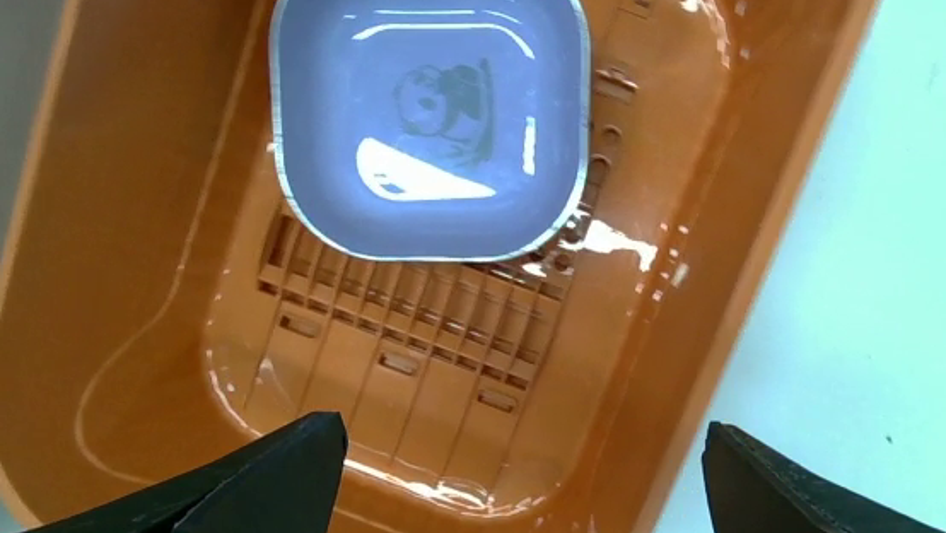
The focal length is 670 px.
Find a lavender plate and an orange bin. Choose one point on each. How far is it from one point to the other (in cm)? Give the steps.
Lavender plate: pixel (431, 58), depth ~ 34.4 cm
Orange bin: pixel (521, 400), depth ~ 40.7 cm
Offset across the image ~ 18.5 cm
Depth offset = 40.7 - 34.4 = 6.3 cm
Distance = sqrt(offset across the image**2 + depth offset**2) = sqrt(18.5**2 + 6.3**2) = 19.5 cm
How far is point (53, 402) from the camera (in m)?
0.294
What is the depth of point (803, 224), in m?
0.406
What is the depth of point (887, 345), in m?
0.416
